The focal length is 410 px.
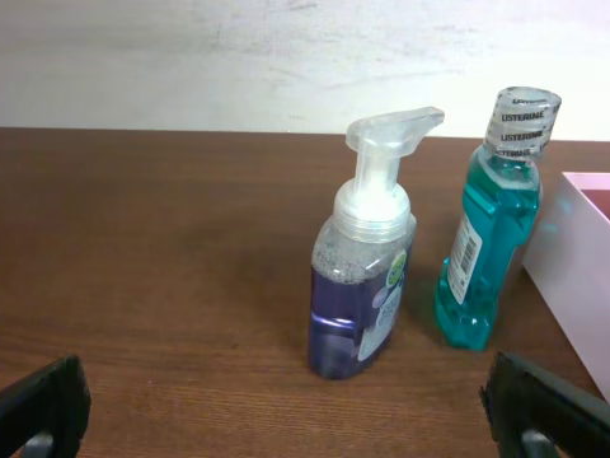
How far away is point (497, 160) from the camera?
0.239 meters

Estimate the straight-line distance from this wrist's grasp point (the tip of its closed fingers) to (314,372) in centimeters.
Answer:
19.4

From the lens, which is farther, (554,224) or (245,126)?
(245,126)

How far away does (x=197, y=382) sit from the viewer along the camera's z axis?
0.886ft

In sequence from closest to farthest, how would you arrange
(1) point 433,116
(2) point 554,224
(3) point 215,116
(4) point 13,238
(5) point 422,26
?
(1) point 433,116 → (2) point 554,224 → (4) point 13,238 → (5) point 422,26 → (3) point 215,116

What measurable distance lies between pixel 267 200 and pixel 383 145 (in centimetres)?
27.4

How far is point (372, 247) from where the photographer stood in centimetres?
22.3

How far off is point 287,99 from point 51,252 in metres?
0.368

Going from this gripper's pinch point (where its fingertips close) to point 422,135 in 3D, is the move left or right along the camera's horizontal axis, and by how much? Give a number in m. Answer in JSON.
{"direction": "right", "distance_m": 0.063}

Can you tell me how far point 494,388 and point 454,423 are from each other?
18.2 centimetres

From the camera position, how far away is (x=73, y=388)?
87mm

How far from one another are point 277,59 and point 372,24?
0.133 m

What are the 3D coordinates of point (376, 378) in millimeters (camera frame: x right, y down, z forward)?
(47, 99, 275)

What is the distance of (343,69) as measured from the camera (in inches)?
22.35

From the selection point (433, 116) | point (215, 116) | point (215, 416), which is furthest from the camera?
point (215, 116)

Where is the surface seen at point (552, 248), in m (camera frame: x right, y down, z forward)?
(0.196, 0.016, 0.332)

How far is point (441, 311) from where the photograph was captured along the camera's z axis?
0.308 m

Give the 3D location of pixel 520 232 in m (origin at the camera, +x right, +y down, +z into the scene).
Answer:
(0.126, 0.002, 0.245)

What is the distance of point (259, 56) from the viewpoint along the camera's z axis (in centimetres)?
56.4

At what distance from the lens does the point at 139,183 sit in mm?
491

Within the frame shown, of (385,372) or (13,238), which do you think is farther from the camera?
(13,238)

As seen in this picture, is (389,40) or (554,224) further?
(389,40)

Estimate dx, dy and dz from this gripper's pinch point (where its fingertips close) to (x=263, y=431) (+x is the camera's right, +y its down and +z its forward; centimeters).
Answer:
(-2.1, 8.6, 14.8)

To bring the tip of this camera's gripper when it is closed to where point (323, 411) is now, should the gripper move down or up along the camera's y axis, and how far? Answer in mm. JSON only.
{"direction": "down", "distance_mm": 79}

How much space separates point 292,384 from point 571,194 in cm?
24.5

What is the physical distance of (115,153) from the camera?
56.3 centimetres

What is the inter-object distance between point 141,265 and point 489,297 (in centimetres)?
28.6
